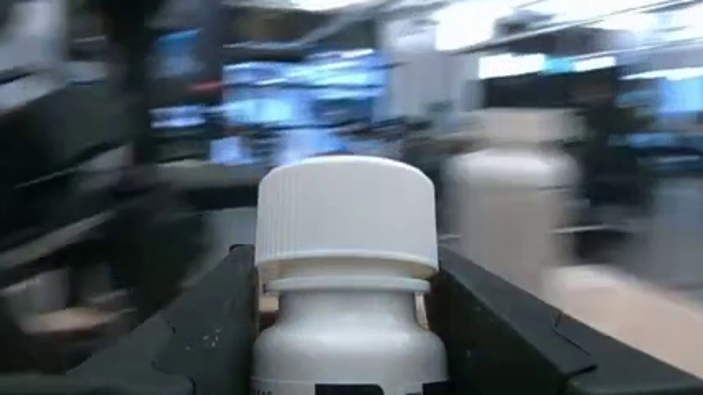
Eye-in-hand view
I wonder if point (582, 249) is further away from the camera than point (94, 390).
yes
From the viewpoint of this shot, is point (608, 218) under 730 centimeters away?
yes
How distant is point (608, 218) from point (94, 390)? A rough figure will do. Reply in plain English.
Just about 489 centimeters.
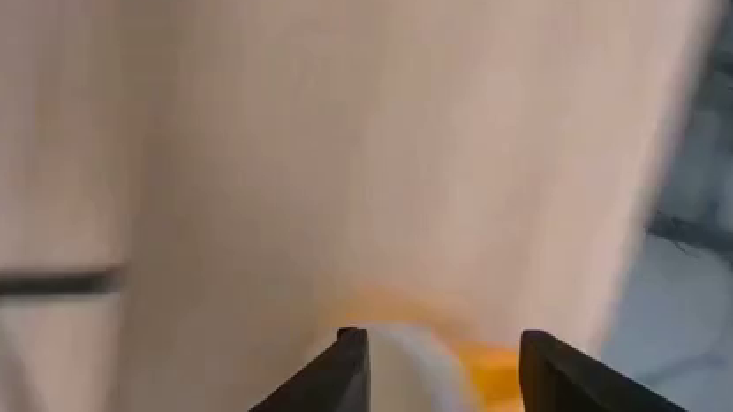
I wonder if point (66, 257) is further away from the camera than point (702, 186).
no
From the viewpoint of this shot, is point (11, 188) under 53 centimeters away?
yes
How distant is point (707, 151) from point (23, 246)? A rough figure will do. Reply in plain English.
Just about 268 centimeters.
